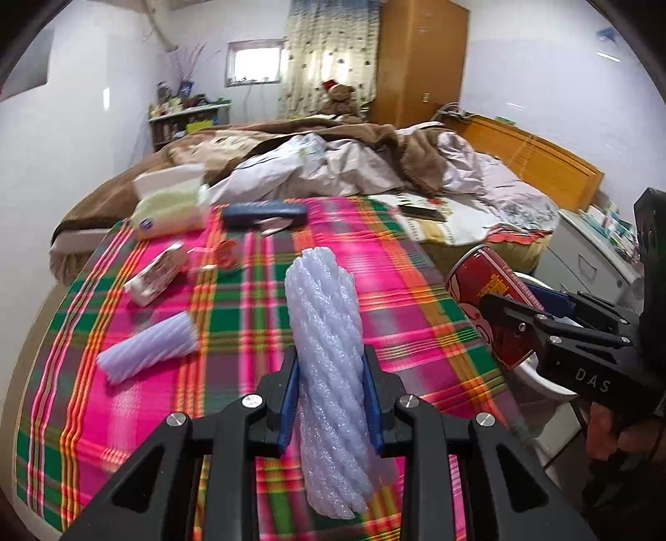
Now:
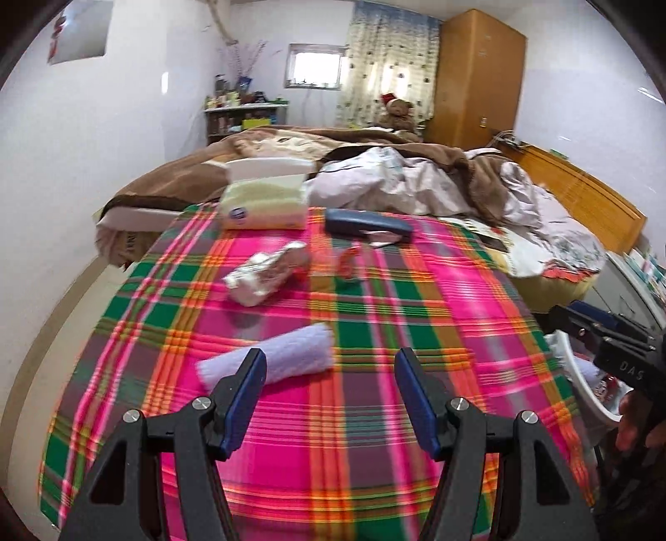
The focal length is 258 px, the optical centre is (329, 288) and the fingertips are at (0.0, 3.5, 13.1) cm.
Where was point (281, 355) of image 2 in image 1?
[149, 344]
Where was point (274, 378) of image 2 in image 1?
[148, 363]
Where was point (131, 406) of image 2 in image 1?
[65, 396]
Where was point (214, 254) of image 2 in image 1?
[128, 264]
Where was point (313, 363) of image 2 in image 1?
[177, 348]
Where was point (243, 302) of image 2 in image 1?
[140, 303]
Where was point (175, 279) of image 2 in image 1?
[98, 291]
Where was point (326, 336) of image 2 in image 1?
[187, 325]
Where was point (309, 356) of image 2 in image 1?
[174, 343]
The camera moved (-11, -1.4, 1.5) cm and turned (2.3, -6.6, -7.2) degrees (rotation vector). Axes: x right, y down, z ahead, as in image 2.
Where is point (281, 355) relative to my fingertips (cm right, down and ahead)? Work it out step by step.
Same point in image 1: (149, 344)
Lens distortion: too large to triangulate
Depth by eye ≈ 19.3 cm
Right of the camera ≈ -3.7 cm
Down from the camera ≈ 5.2 cm
Offset = (right, down, depth) - fingertips = (-3.7, 5.2, 19.3) - (0.0, 3.5, 13.1) = (-3.7, 1.7, 6.2) cm
Would the fingertips close on that exact spot? no
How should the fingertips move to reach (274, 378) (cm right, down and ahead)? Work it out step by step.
Same point in image 1: (148, 363)
Lens distortion: too large to triangulate
Depth by eye ≈ 19.3 cm
Right of the camera ≈ -4.4 cm
Down from the camera ≈ 7.1 cm
Offset = (right, down, depth) - fingertips = (-4.4, 7.1, 19.3) - (0.0, 3.5, 13.1) = (-4.4, 3.6, 6.2) cm
Would the fingertips close on that exact spot? no
